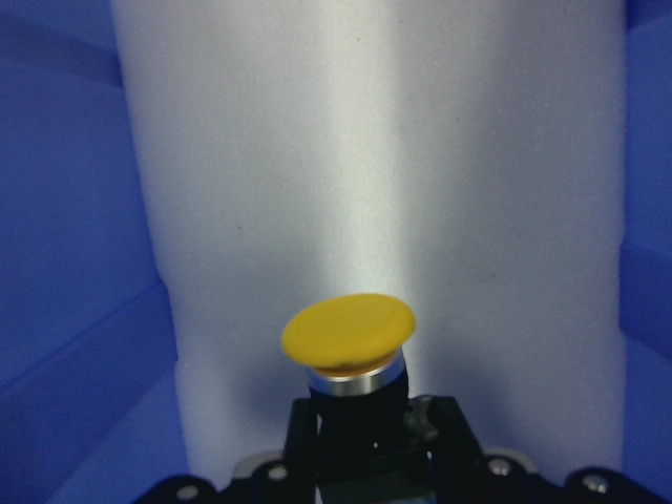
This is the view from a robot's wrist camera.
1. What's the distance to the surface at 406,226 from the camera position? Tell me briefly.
From the viewpoint of this photo, the surface at 406,226 is 179mm away.
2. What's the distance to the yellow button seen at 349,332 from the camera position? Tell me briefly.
From the viewpoint of this photo, the yellow button seen at 349,332 is 143mm away.
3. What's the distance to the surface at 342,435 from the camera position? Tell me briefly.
From the viewpoint of this photo, the surface at 342,435 is 142mm away.
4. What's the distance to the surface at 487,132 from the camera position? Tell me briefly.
From the viewpoint of this photo, the surface at 487,132 is 171mm away.
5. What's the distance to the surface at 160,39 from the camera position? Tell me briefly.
From the viewpoint of this photo, the surface at 160,39 is 169mm away.
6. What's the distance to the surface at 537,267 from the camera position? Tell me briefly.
From the viewpoint of this photo, the surface at 537,267 is 179mm away.
